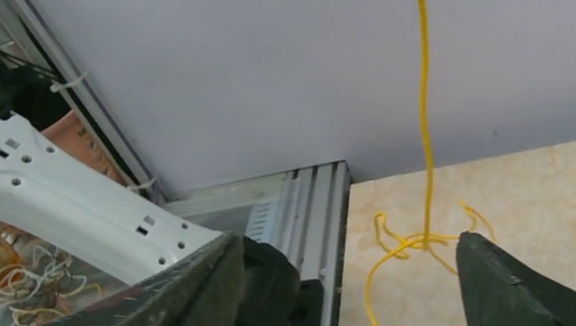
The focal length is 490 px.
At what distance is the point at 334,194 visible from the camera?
0.66m

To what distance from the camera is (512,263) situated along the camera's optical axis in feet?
0.35

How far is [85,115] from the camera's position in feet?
2.31

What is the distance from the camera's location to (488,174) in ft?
1.88

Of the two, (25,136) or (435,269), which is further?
(435,269)

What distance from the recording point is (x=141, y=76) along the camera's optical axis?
667 mm

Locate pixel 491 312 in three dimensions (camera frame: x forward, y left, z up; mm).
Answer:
(104, -45, -34)

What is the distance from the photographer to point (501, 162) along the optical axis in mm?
581

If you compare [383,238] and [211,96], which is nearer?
[383,238]

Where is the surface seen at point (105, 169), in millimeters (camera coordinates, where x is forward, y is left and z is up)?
(750, 256, -10)

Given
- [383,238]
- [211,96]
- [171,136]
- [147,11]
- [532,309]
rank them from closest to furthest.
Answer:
[532,309] → [383,238] → [147,11] → [211,96] → [171,136]

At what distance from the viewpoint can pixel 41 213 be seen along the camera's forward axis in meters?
0.36

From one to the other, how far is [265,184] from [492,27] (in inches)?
14.76

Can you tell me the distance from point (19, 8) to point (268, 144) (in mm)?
325

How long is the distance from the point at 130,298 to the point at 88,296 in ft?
2.06

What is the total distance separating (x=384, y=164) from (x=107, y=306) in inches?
24.40

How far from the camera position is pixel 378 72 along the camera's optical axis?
0.60 m

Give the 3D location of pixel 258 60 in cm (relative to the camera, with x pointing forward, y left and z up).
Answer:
(62.7, 3.3, 12.6)

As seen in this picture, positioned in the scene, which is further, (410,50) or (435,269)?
(410,50)

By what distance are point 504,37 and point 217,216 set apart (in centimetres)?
44.6

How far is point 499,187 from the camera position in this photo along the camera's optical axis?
1.809ft

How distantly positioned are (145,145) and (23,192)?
1.259ft

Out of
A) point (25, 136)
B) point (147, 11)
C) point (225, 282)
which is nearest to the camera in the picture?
point (225, 282)
